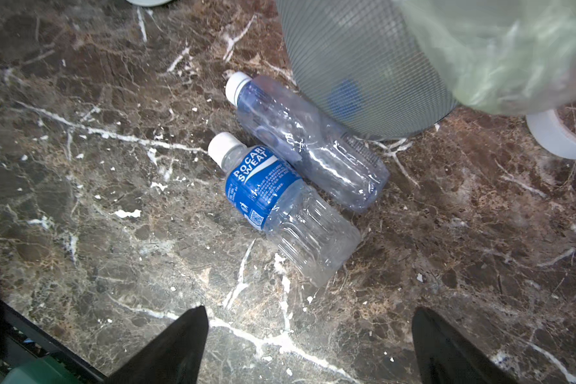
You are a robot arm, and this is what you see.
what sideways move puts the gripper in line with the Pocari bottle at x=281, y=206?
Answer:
20 millimeters left
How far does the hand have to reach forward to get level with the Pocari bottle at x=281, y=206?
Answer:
Around 95 millimeters
